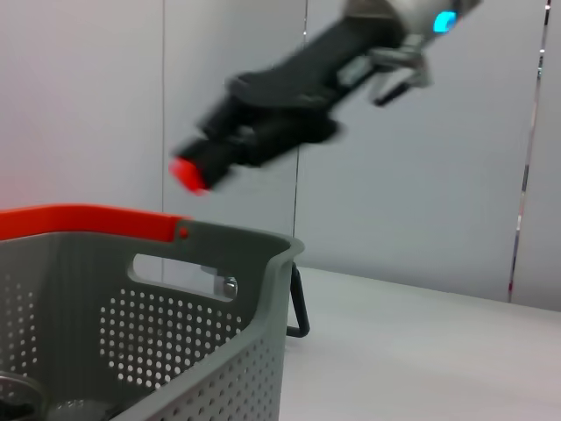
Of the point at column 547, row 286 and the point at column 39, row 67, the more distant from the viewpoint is the point at column 547, row 286.
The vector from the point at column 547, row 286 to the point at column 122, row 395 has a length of 70.8 cm.
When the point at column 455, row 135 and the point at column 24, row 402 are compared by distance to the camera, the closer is the point at column 24, row 402.
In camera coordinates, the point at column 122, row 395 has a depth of 49.1 cm.
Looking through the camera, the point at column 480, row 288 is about 92.0 cm away.
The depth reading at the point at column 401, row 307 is 80.5 cm.
